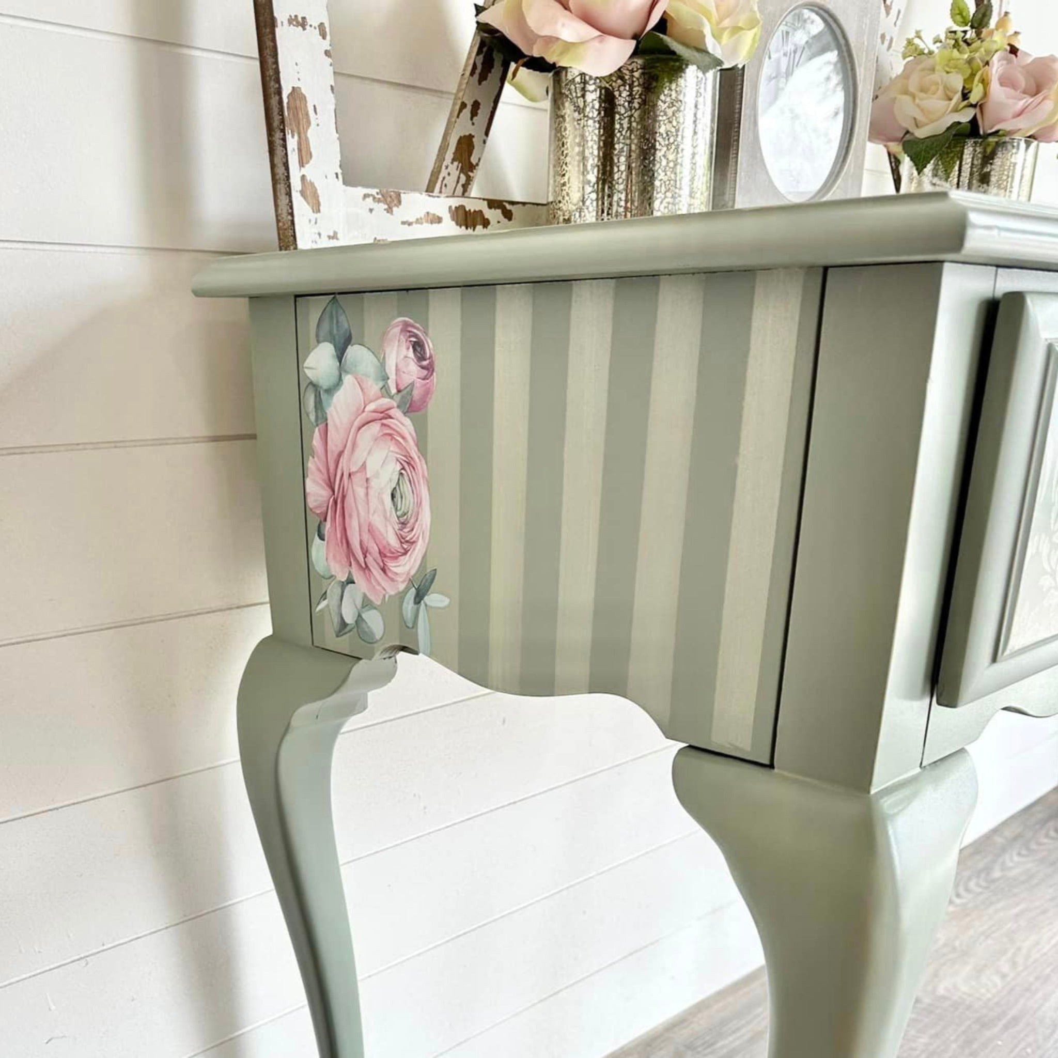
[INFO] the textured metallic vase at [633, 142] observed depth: 102.7 centimeters
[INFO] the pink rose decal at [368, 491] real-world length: 14.8 centimeters
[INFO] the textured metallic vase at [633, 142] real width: 11.6 centimeters
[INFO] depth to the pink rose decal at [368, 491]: 98.9 centimeters
